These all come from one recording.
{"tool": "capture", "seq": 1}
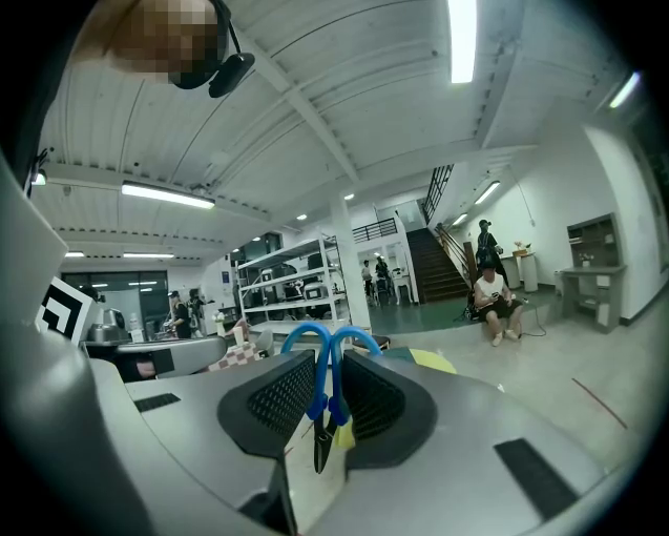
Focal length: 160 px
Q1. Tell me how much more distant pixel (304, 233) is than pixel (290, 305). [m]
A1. 3.45m.

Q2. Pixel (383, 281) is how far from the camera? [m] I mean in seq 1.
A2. 4.28m.

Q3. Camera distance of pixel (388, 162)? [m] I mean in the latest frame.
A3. 2.04m.

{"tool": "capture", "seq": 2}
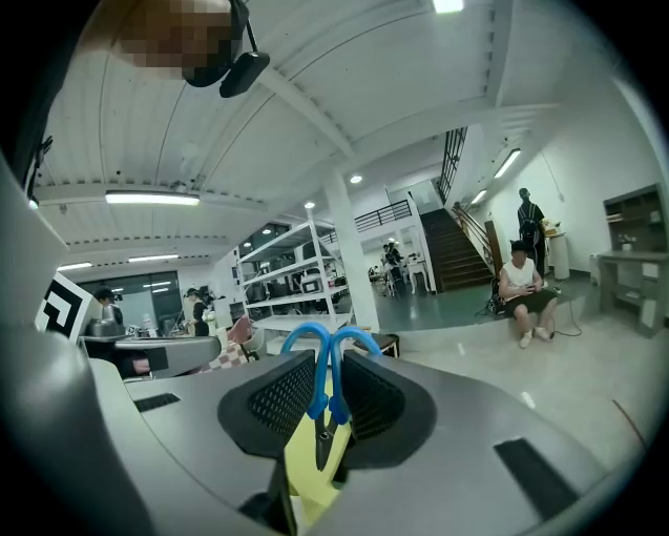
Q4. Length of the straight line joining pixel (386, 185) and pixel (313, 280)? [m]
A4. 6.40m.

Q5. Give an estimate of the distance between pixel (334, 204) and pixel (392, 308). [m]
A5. 2.09m.

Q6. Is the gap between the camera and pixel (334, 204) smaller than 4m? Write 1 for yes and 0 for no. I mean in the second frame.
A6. 1

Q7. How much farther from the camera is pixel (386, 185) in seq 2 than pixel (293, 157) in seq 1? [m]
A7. 4.66m.

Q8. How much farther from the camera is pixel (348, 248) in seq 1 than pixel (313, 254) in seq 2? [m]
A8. 0.39m.

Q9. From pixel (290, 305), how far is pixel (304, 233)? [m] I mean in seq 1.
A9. 3.92m.

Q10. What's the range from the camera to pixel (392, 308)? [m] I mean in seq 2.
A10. 2.82m.

